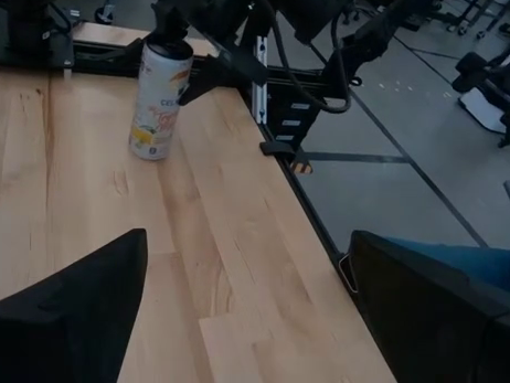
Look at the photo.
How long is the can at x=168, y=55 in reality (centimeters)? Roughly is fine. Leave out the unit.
15
